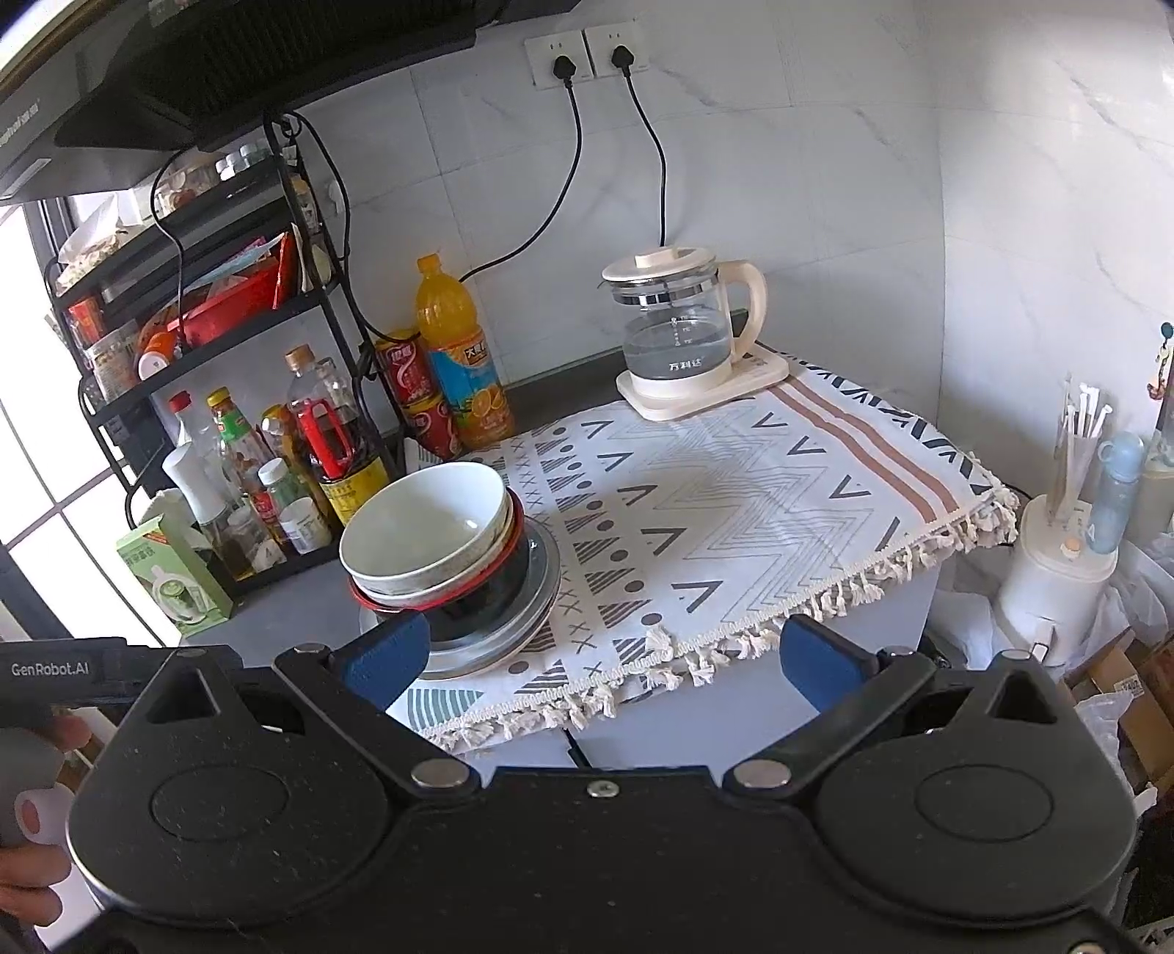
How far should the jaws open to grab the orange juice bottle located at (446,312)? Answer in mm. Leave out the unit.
78
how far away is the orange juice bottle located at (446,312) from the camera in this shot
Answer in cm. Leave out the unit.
67.8
